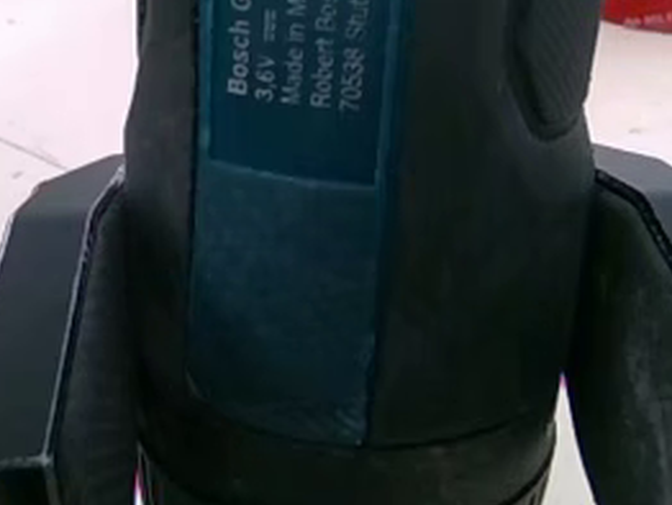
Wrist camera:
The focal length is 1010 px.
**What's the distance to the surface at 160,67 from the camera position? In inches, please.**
2.8 inches.

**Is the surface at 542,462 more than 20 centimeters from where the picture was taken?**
Nope.

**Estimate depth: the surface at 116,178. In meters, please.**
0.083 meters.

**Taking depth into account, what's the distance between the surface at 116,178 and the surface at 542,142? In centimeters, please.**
3.5 centimeters.

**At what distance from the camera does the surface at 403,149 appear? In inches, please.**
2.6 inches.

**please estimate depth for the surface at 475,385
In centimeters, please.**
7.7 centimeters.

